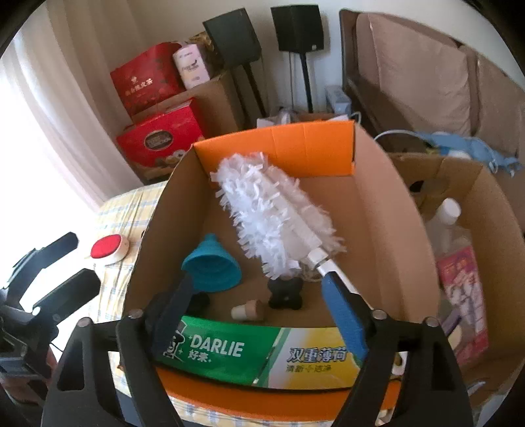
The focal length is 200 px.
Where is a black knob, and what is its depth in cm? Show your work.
Location: (284, 293)
Edges: (270, 293), (301, 293)
Span in the image = 301 - 270 = 31 px
Physical span ≈ 3.1 cm
Distance from the camera = focal length · physical span / span in the image = 200 · 3.1 / 31 = 20.0 cm
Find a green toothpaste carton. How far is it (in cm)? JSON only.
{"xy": [262, 354], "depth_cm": 13.6}
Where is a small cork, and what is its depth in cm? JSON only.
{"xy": [246, 309], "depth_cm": 19.2}
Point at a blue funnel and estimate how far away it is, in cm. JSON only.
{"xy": [213, 271], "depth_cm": 23.4}
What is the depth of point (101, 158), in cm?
47.2
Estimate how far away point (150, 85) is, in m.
0.504
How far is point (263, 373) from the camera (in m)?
0.126
